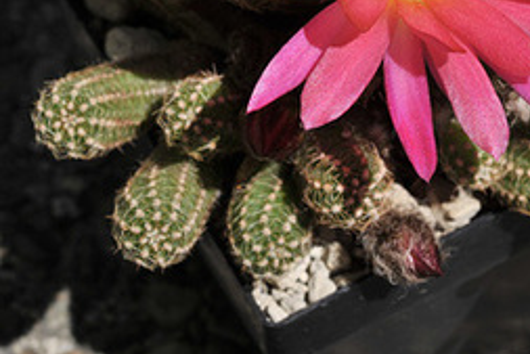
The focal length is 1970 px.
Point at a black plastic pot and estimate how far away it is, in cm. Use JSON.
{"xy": [440, 317], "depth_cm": 36.3}
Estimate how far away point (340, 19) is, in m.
0.282
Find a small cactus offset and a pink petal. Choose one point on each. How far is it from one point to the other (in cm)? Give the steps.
Small cactus offset: at (109, 101), depth: about 32.9 cm
Pink petal: at (411, 101), depth: about 28.3 cm
Gap across the image: about 4.9 cm
Depth gap = 32.9 - 28.3 = 4.6 cm
Distance = sqrt(gap across the image^2 + depth gap^2) = sqrt(4.9^2 + 4.6^2) = 6.7 cm
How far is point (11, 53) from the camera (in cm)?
46.0
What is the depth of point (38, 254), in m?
0.419
